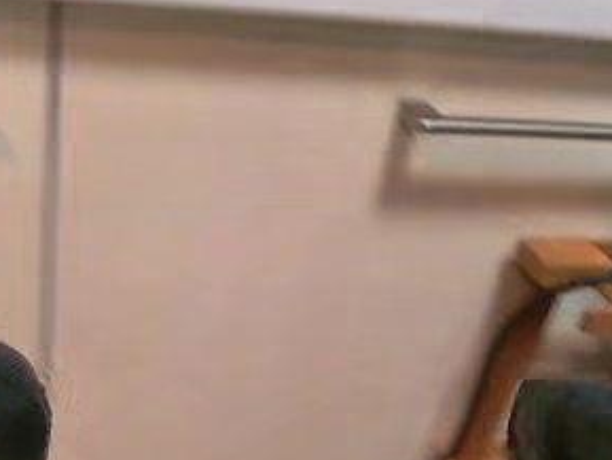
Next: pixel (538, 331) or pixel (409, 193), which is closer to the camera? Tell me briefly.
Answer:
Closer: pixel (409, 193)
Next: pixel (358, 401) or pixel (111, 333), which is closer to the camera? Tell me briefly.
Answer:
Closer: pixel (111, 333)
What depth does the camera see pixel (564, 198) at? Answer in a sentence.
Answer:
It's 516 millimetres away.
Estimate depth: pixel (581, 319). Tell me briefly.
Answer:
Maybe 532 millimetres.
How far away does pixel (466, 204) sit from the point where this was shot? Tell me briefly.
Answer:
Looks like 501 millimetres.
